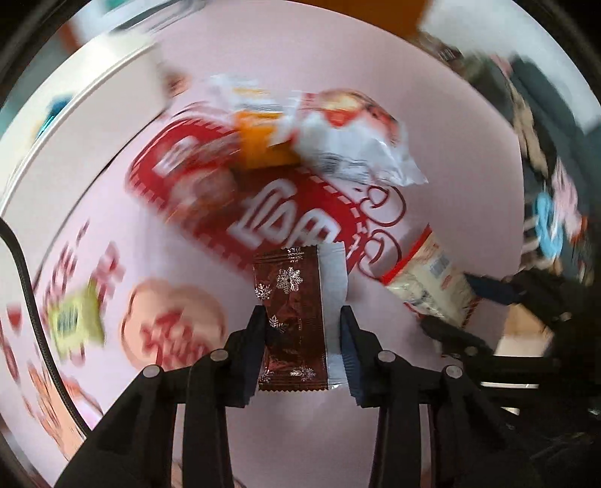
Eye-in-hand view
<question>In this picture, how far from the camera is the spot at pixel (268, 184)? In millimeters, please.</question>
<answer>164 mm</answer>
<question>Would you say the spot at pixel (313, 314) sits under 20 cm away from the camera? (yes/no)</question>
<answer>Yes</answer>
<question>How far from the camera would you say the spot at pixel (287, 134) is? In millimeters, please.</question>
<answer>128 mm</answer>
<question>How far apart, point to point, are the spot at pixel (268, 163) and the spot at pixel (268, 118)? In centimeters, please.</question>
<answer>3.3 cm</answer>
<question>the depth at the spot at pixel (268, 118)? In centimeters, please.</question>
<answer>13.8 cm</answer>
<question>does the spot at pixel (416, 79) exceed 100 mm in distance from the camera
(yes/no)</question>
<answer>Yes</answer>
